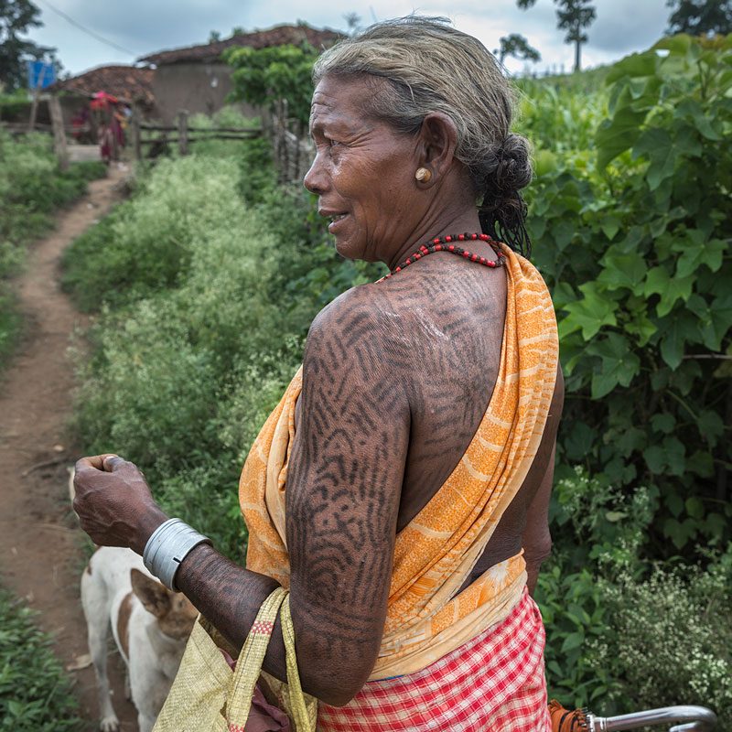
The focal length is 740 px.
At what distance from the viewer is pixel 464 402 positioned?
123 centimetres

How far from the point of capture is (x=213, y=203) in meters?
10.0

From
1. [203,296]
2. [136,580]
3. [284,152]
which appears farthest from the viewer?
[284,152]

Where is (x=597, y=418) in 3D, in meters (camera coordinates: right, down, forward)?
(1.18, 0.27, 3.75)

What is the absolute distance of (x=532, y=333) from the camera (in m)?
1.34

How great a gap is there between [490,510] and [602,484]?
2293 millimetres

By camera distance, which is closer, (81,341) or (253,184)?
(81,341)

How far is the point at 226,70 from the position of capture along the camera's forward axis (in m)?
21.8

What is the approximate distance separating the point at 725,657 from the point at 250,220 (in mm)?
7221

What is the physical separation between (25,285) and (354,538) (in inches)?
368

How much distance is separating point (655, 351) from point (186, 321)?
4.45 meters

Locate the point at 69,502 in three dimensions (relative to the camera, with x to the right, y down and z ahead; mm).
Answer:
(-2018, 930, 5035)

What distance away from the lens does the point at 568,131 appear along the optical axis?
5.82m

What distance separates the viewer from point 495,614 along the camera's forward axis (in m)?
1.45

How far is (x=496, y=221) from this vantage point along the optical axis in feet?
5.73

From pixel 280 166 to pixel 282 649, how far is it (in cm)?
1152

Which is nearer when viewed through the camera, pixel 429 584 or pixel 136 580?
pixel 429 584

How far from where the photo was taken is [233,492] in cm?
419

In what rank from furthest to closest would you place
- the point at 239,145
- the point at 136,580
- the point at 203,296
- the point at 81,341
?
1. the point at 239,145
2. the point at 81,341
3. the point at 203,296
4. the point at 136,580

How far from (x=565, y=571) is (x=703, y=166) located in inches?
72.9

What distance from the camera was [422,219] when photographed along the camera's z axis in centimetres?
141

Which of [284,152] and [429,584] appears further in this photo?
[284,152]

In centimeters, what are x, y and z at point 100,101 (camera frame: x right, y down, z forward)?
(-723, -721, 2016)
